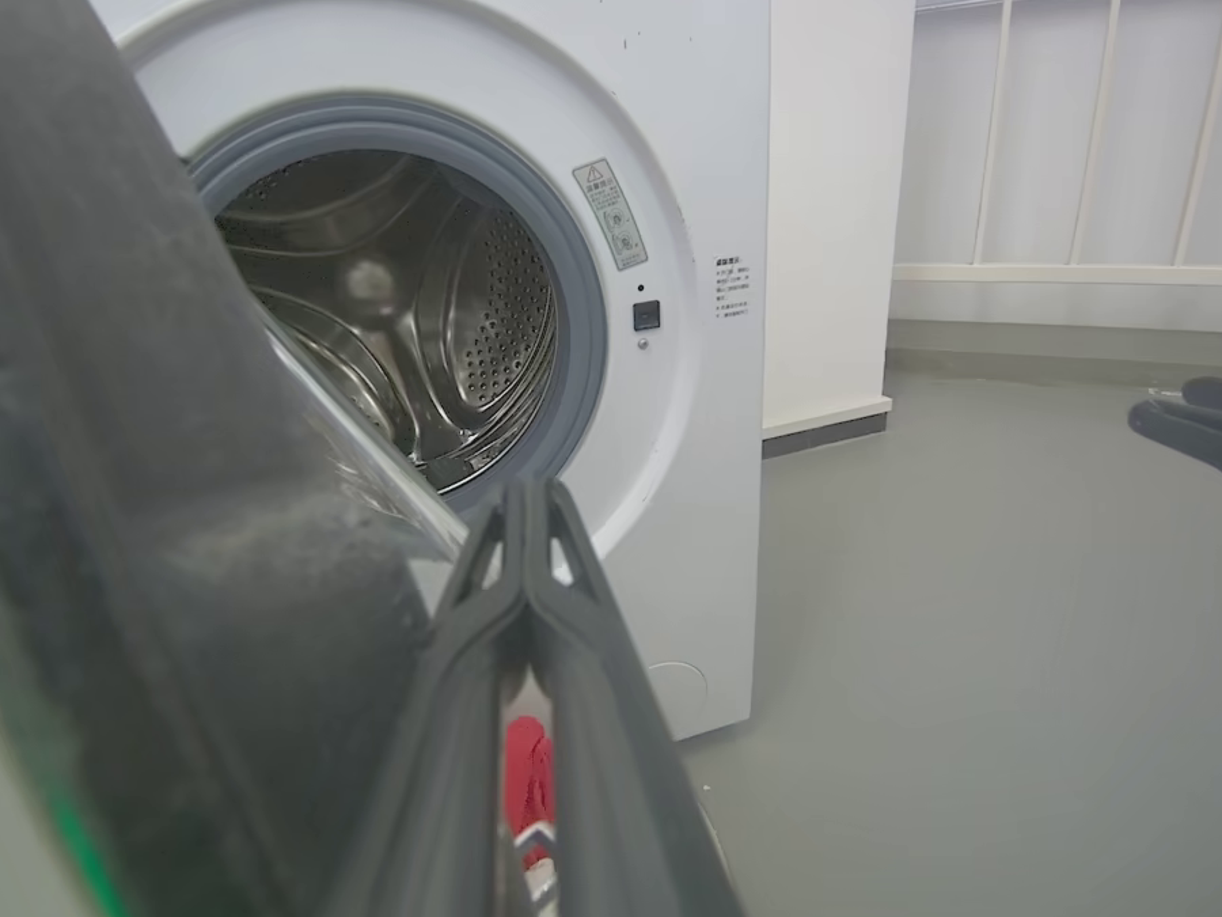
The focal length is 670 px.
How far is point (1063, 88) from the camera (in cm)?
145.4
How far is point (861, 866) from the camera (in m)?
0.586
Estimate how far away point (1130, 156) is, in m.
1.441
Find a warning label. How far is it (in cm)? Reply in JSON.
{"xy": [600, 189], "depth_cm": 47.8}
